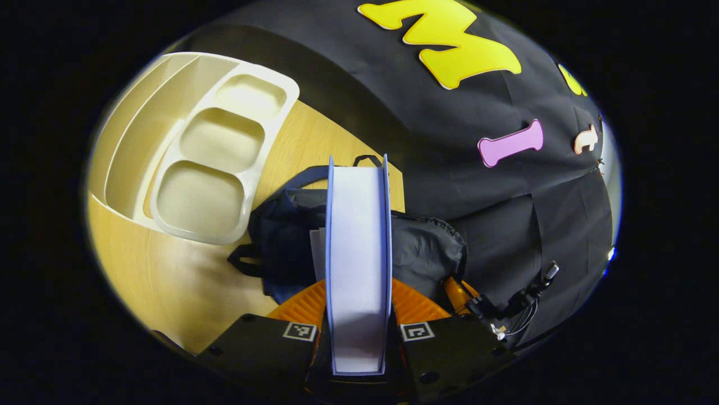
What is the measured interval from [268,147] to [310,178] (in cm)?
20.1

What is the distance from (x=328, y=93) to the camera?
1.284 ft

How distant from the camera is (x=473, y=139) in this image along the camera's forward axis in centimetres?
44.2

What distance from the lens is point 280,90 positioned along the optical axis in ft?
0.526

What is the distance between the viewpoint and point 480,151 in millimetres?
479

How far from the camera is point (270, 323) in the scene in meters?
0.061

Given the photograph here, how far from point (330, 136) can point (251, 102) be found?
1.167ft

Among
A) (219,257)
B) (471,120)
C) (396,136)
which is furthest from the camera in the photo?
(396,136)

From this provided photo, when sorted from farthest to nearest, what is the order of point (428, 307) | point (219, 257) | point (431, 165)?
point (431, 165) > point (219, 257) > point (428, 307)

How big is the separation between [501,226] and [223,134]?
3.126ft

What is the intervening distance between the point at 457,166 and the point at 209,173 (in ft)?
2.395

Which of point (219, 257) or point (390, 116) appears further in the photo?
point (390, 116)

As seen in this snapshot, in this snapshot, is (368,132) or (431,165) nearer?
(368,132)

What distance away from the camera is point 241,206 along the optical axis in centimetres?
14.8

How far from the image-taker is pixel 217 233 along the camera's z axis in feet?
0.417

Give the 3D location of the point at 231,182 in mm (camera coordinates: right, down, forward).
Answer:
(-123, -24, 139)

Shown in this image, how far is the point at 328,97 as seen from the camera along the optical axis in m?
0.406

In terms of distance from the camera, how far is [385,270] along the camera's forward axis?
0.335 ft

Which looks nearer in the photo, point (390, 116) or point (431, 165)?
point (390, 116)

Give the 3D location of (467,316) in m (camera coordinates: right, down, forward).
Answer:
(0.056, 0.066, 0.062)

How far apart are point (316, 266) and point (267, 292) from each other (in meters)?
0.109

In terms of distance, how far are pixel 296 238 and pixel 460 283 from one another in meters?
0.335

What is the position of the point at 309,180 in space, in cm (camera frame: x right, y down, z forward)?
(-10.3, -5.7, 35.9)
